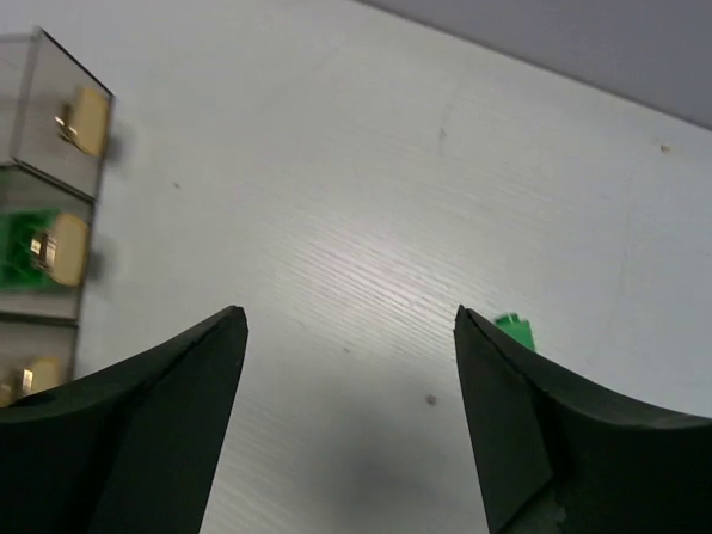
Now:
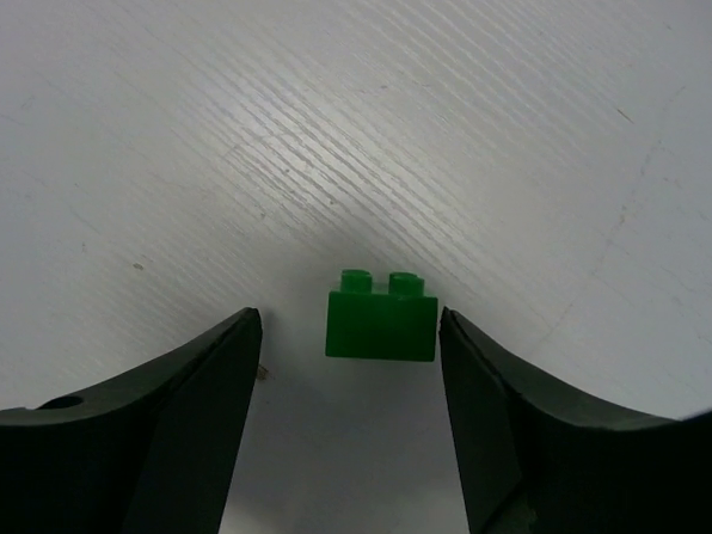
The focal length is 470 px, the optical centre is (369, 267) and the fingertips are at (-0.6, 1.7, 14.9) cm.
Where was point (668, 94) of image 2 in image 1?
[627, 178]
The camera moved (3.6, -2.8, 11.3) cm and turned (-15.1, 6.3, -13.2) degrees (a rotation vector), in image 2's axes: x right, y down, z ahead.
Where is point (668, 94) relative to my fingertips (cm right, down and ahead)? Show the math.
In image 1: (627, 178)
Lens distortion: small
Without the rotation = (627, 178) rotated by (15.1, -6.3, 13.2) degrees = (606, 109)
Parallax in x = 606 - 668 = -62 px
Pixels from centre = 606 - 369 = 237 px
Depth = (focal length * move right - pixels from centre * move ahead) / parallax = (470 * 3.6 - 237 * 11.3) / (-62) = (1692 - 2678.1) / (-62) = -986.1 / (-62) = 15.9 cm
Right of the camera: about 10.2 cm
Down from the camera: about -6.0 cm
From the fingertips = (right, down, depth) - fingertips = (10.2, -6.0, 15.9) - (-0.6, 1.7, 14.9) = (10.8, -7.7, 1.0) cm
Between the fingers? no
